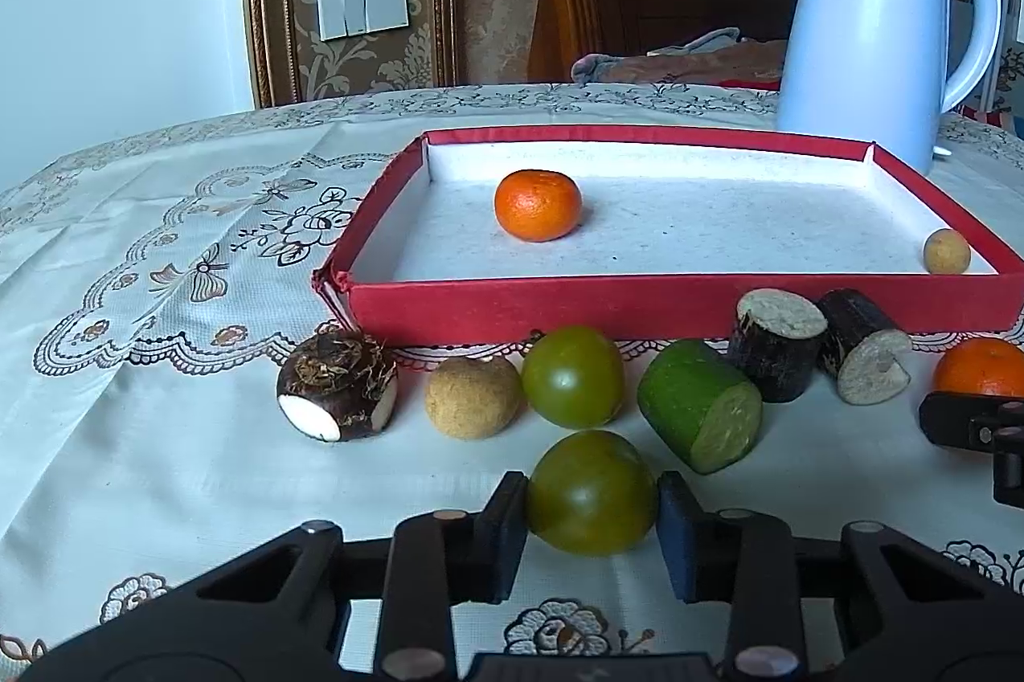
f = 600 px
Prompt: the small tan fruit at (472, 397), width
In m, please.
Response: About 0.032 metres, judging by the image.

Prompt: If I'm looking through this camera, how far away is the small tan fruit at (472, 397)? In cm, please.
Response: 18.2 centimetres.

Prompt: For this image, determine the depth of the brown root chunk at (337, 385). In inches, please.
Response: Roughly 7.1 inches.

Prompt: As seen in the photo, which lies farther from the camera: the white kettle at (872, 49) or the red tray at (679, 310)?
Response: I'd go with the white kettle.

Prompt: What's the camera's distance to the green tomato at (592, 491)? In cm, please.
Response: About 13.8 centimetres from the camera.

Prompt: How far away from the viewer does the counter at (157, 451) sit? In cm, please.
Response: I'd estimate 17.5 centimetres.

